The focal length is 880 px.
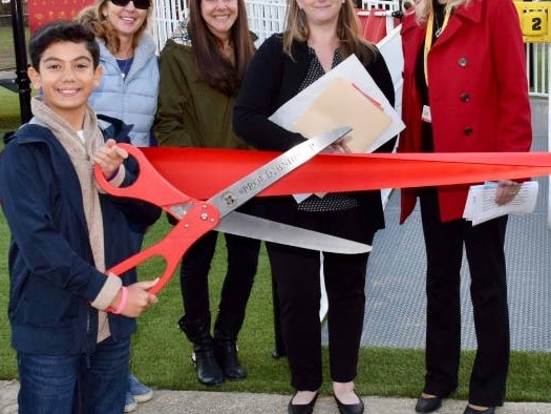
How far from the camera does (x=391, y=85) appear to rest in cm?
373

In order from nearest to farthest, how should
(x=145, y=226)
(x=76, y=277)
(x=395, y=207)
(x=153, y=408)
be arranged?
(x=76, y=277) < (x=145, y=226) < (x=153, y=408) < (x=395, y=207)

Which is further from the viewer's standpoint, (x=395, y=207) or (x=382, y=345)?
(x=395, y=207)

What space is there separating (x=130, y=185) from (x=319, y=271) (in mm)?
1403

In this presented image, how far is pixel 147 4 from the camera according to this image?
3.97m

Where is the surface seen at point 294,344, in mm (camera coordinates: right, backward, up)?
(90, -4075, -622)

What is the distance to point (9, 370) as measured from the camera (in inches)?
192

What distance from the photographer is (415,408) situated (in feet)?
13.2

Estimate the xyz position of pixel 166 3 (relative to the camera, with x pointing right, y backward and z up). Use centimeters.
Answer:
(-149, -1204, 278)

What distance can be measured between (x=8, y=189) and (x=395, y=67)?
10.5 feet

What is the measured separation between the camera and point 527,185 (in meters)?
3.48

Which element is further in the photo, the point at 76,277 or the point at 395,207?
the point at 395,207

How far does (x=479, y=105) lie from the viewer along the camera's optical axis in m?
3.55

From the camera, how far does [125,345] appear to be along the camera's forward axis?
293cm

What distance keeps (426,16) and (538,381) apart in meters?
1.82

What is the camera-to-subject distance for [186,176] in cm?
327

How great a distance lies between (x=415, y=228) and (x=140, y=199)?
4.47 metres

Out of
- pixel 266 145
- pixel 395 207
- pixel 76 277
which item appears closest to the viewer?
pixel 76 277

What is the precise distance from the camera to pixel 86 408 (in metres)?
2.91

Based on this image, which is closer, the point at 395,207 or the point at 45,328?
the point at 45,328

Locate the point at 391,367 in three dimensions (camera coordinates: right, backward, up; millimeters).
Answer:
(594, -4495, -810)

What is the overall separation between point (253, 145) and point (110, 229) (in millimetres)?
1031

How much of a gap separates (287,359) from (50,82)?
7.93 ft
